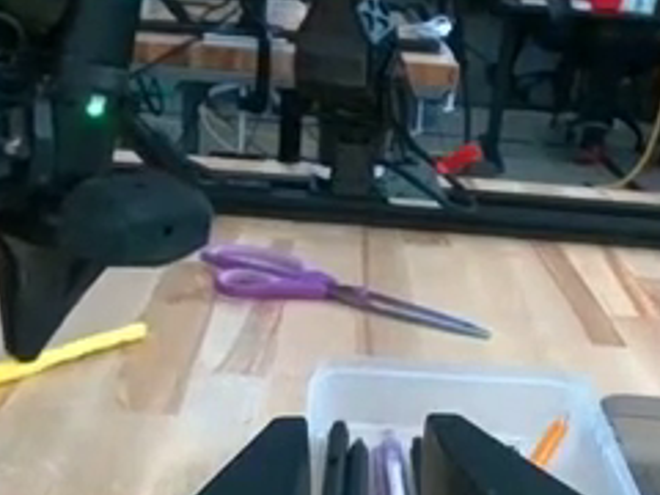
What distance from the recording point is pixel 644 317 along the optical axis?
614 millimetres

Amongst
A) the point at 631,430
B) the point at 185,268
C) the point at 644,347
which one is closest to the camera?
the point at 631,430

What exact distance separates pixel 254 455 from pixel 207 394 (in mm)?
389

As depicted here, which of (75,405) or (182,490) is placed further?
(75,405)

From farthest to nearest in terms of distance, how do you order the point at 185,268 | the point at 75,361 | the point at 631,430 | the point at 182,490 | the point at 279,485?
the point at 185,268 → the point at 75,361 → the point at 631,430 → the point at 182,490 → the point at 279,485

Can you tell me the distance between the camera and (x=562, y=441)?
420mm

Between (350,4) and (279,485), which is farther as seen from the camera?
(350,4)

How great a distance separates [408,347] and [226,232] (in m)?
0.239

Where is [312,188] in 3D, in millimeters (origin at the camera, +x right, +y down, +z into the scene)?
(-16, -50, 790)

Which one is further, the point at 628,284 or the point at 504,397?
the point at 628,284

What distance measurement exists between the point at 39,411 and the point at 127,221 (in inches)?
4.82

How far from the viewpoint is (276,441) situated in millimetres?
95

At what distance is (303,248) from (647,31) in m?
3.175

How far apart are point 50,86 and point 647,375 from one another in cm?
37.0

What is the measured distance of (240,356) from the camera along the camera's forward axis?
1.698ft

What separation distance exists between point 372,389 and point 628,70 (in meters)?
3.426

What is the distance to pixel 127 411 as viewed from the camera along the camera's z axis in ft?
1.479

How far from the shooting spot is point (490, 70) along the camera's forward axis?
3498 millimetres

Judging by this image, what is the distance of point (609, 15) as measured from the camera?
3263 mm

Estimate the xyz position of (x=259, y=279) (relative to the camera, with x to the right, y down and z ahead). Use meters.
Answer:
(-0.048, 0.023, 0.609)

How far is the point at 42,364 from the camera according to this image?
48.6 cm

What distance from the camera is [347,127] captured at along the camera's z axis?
740 mm

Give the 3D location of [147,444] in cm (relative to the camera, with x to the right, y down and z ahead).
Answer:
(-8.8, 9.5, 42.1)
